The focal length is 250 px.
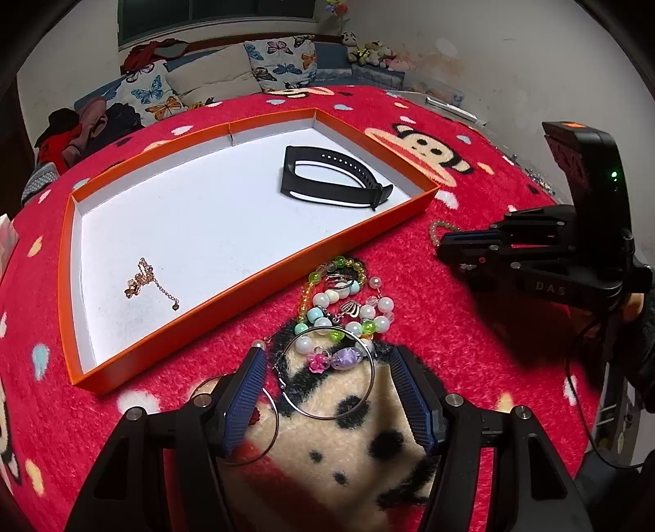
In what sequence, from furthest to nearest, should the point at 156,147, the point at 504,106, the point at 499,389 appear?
the point at 504,106, the point at 156,147, the point at 499,389

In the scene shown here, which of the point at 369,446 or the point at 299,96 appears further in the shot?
the point at 299,96

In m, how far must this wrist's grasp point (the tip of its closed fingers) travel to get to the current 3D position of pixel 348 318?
0.025

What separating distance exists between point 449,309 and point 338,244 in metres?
0.089

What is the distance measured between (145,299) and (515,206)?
1.380 feet

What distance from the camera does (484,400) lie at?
0.420ft

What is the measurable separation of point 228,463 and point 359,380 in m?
0.083

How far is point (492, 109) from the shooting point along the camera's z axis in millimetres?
1225

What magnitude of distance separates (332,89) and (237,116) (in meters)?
0.250

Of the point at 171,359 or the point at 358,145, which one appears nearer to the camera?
the point at 171,359

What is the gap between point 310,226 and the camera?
0.183 metres

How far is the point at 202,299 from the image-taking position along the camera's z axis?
0.454ft

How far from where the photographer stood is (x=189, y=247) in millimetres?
156

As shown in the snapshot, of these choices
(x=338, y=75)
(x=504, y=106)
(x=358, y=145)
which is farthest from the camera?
(x=338, y=75)

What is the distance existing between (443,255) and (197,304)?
0.595ft

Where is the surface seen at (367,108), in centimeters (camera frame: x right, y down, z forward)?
(6.8, -31.0, 36.1)

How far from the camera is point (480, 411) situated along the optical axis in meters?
0.070

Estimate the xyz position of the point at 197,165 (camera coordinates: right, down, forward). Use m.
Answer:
(-0.130, -0.118, 0.206)

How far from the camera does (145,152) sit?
16.9 cm

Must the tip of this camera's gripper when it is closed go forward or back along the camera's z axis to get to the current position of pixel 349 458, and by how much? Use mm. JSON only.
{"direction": "back", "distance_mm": 25}

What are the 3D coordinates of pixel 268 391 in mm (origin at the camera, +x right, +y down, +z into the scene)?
(-31, 55, 119)

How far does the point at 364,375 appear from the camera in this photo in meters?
0.130

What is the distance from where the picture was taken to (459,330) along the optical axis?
15.4cm

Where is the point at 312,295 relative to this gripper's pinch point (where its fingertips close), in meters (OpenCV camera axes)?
(-0.009, -0.029, 0.021)

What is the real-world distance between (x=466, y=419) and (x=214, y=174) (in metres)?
0.251

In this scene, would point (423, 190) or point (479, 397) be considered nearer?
point (479, 397)

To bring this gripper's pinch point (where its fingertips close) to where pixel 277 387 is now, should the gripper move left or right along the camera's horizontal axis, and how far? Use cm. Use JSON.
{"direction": "left", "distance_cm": 2.6}
